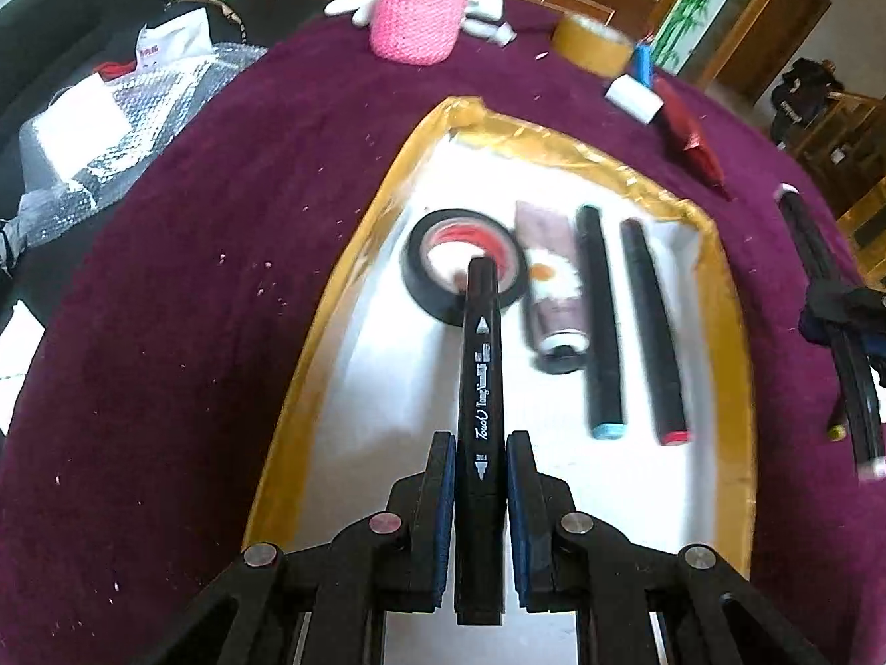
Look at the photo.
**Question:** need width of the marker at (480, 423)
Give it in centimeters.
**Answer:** 1.4 cm.

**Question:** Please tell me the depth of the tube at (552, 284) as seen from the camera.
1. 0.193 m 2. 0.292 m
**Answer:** 1.

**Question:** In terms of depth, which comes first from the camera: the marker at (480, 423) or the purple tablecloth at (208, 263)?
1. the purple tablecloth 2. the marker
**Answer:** 2.

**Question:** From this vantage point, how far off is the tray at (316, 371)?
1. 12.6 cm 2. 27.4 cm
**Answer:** 1.

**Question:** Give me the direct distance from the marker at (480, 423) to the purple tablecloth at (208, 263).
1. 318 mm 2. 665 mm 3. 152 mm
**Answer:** 3.

